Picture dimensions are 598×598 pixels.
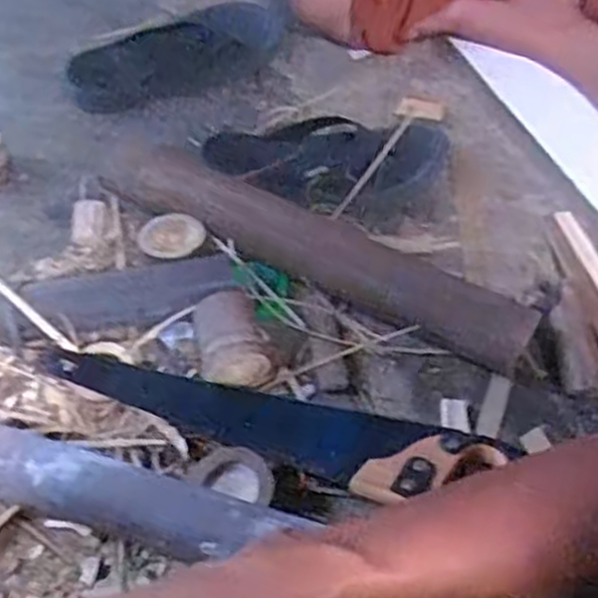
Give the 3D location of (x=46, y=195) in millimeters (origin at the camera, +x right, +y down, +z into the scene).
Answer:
(-286, -116, 906)

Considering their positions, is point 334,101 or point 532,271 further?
point 334,101

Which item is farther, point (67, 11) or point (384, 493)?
point (67, 11)

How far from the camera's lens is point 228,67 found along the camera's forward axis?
3.270 feet

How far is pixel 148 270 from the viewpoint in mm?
808

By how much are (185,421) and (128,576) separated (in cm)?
14.4

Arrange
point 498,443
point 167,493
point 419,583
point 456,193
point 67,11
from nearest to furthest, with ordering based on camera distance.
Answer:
1. point 419,583
2. point 167,493
3. point 498,443
4. point 456,193
5. point 67,11

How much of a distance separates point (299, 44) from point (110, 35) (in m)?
0.250

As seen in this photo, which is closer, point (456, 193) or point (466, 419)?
point (466, 419)

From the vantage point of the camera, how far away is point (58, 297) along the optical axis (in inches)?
30.59

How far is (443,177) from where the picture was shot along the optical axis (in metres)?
0.915

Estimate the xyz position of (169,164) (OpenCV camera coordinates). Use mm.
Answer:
(-142, -146, 879)

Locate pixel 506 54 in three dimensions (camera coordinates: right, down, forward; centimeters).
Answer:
(25.2, -29.5, 97.4)

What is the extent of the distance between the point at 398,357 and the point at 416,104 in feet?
1.161

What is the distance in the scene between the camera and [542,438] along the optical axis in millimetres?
705

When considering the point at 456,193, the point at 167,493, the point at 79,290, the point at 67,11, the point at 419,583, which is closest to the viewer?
the point at 419,583

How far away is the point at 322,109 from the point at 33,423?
0.507 m

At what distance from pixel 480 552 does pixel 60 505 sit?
0.402m

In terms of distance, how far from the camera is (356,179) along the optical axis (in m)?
0.902

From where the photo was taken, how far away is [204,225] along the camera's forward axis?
2.728ft

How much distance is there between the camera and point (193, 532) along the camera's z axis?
23.44 inches

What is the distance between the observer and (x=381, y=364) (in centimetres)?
77.3

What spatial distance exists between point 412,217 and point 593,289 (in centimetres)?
21.6
